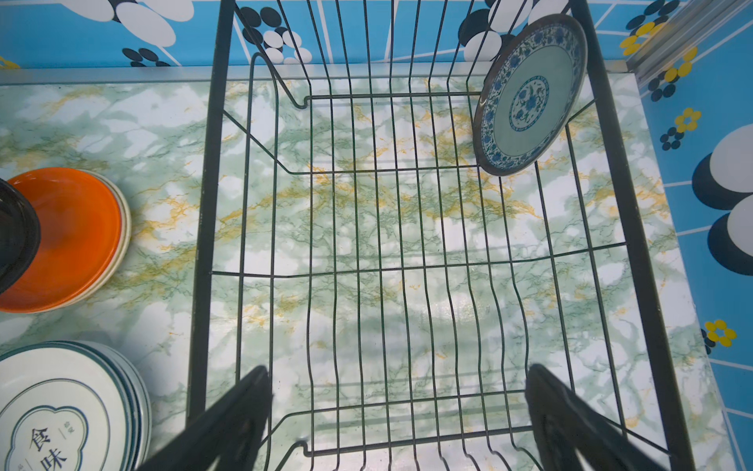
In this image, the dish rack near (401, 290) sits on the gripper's right.
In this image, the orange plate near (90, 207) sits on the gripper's left.
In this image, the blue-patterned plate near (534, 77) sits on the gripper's right.
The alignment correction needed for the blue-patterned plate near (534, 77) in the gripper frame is 6 in to the right and 4 in up.
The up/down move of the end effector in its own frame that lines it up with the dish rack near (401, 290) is 5 in down.
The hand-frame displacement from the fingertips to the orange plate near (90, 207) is 14 in to the left, 1 in down and 9 in forward.
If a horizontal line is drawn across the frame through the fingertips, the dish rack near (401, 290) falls above it.
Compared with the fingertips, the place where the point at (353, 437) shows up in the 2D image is lower.
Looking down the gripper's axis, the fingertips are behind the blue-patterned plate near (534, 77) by 11 in.
